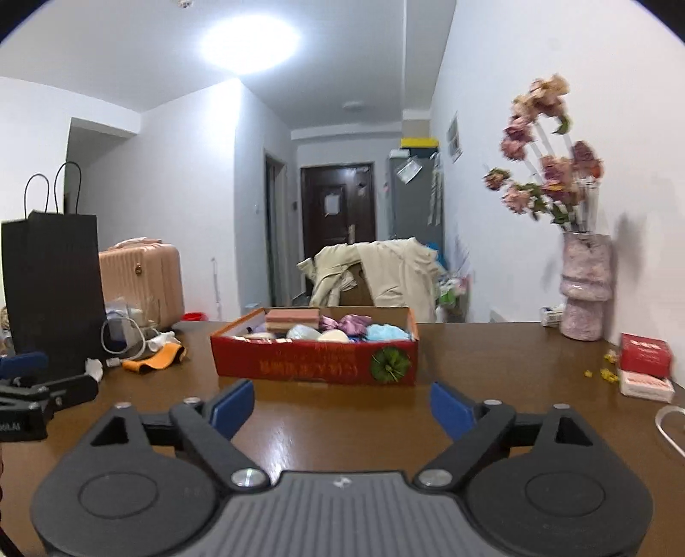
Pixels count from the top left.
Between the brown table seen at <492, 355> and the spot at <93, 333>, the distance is 822 mm.
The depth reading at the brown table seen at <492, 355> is 544 mm.
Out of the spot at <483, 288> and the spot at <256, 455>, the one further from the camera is the spot at <483, 288>.
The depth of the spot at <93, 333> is 534 mm.
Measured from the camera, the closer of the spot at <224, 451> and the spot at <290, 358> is the spot at <224, 451>.
